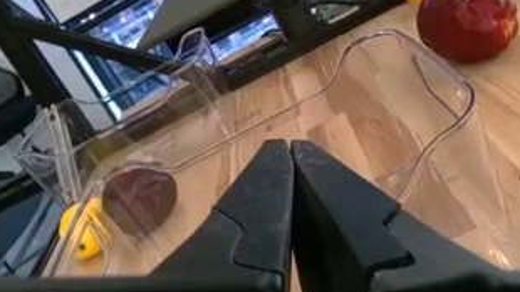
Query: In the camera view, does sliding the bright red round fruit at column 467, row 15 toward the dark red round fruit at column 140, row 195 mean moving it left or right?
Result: left
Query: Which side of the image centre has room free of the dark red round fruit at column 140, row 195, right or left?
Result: right
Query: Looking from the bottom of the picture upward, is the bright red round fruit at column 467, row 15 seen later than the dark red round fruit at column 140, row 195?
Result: yes
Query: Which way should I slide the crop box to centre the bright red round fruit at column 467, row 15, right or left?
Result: right
